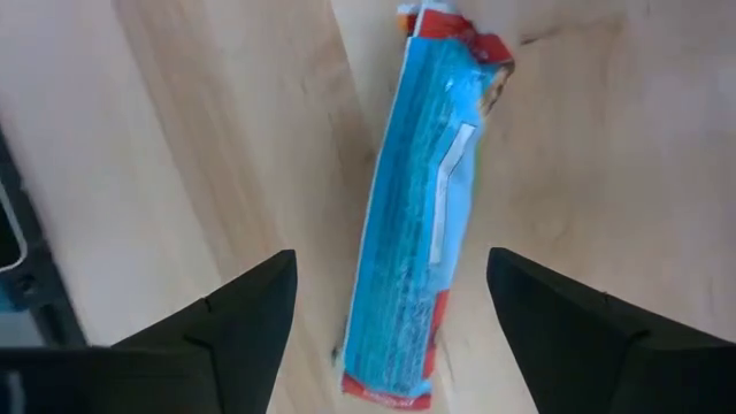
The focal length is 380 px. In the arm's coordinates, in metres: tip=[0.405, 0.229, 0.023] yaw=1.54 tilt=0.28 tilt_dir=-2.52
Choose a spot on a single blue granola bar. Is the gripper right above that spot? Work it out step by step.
Single blue granola bar: at (420, 207)
Where the gripper would land: (404, 260)
Offset right in the picture ≈ 0.004 m
Offset up in the picture ≈ 0.017 m
Picture right, in the arm's axes = (cos(yaw), sin(yaw)) = (cos(1.54), sin(1.54)) = (0.031, 1.000)
Picture up, in the arm's axes = (-sin(yaw), cos(yaw)) = (-1.000, 0.031)
Move = offset right × picture right + offset up × picture up = 0.004 × (0.031, 1.000) + 0.017 × (-1.000, 0.031) = (-0.017, 0.005) m
New position = tip + move = (0.405, 0.229) + (-0.017, 0.005) = (0.388, 0.234) m
Distance to move = √((-0.017)² + 0.005²) = 0.018 m
Lined up (within 0.02 m)? 0.018 < 0.02, so yes
